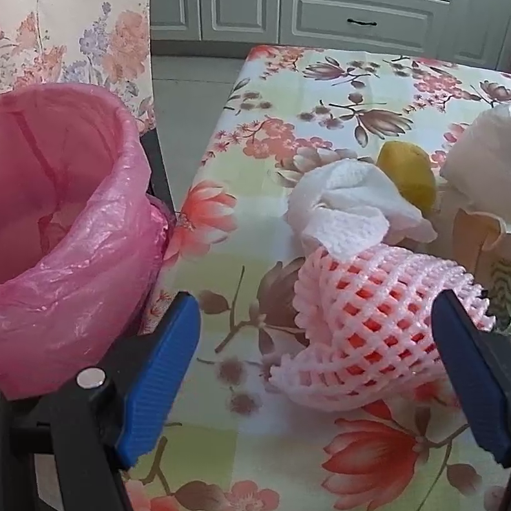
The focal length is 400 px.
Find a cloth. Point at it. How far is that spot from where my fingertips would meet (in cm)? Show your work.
Where the fingertips would meet: pixel (314, 302), depth: about 13.1 cm
Cloth: pixel (344, 205), depth: about 18.3 cm
Ahead = object depth - fingertip depth = 18.3 - 13.1 = 5.2 cm
Right of the fingertips: about 1.4 cm
Down from the fingertips: about -3.1 cm
Straight-line distance = sqrt(ahead^2 + right^2 + down^2) = sqrt(5.2^2 + 1.4^2 + (-3.1)^2) = 6.2 cm
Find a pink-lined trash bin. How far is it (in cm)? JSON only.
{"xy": [11, 246], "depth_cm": 31.7}
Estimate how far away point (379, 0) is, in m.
1.556
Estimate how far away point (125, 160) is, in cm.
19.8
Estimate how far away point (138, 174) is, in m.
0.202
